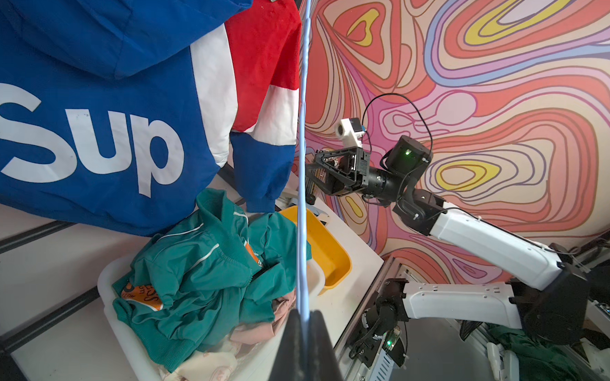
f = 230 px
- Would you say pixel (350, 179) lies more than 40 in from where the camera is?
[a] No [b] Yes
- [a]
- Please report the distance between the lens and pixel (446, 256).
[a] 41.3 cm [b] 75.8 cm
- [b]
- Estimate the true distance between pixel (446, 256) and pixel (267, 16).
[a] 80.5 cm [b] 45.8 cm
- [a]
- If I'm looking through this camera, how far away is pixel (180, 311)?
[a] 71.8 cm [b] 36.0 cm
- [b]
